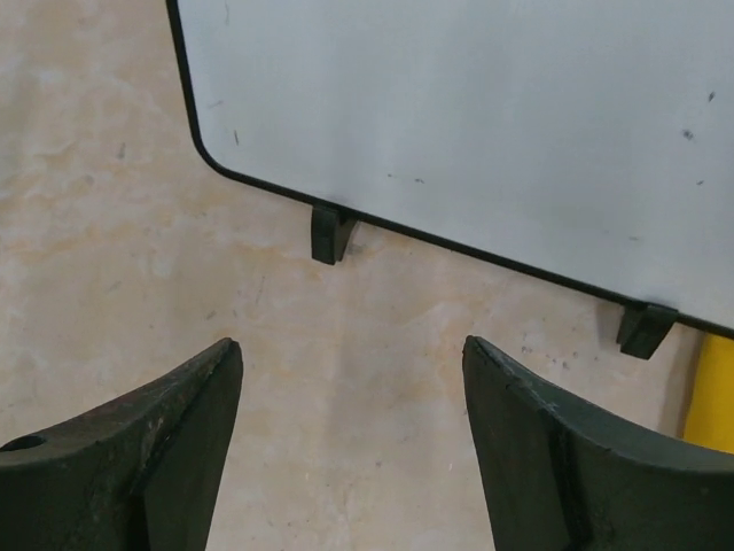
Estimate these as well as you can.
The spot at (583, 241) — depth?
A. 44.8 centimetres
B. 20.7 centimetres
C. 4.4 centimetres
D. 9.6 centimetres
B
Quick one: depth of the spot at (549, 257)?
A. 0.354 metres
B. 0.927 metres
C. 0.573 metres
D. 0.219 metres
D
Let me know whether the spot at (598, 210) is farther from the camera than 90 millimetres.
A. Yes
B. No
A
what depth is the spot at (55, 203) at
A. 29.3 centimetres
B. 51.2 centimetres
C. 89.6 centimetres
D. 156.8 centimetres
A
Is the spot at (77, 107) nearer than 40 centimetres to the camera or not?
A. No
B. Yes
B
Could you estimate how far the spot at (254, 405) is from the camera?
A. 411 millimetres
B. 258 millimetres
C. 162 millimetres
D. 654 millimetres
B
